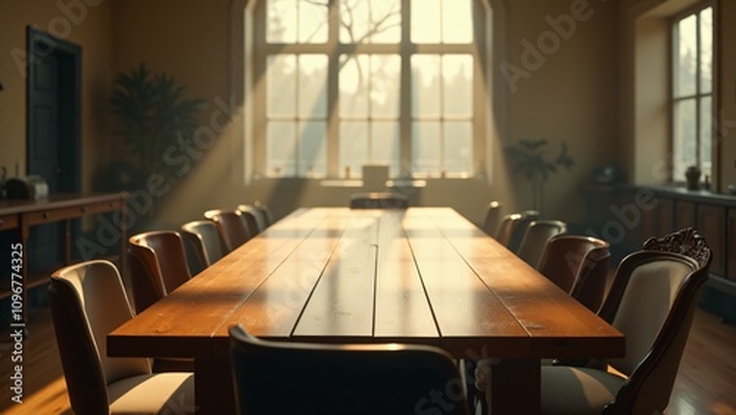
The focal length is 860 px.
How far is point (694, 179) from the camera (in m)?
7.672
